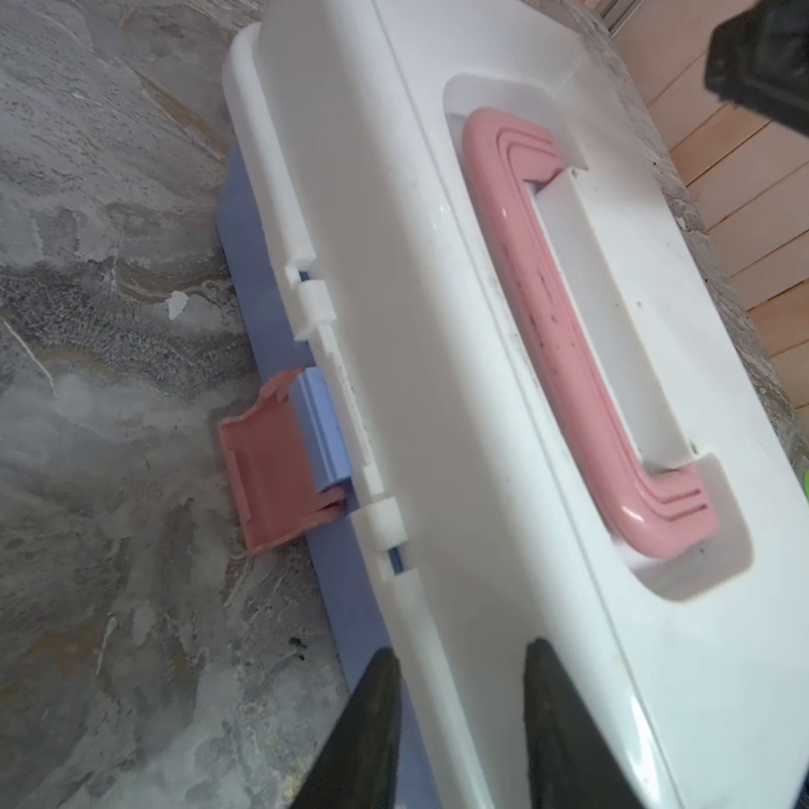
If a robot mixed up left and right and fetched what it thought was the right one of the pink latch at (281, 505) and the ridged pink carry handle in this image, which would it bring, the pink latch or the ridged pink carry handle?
the pink latch
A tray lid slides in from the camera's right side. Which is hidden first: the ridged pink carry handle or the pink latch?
the ridged pink carry handle
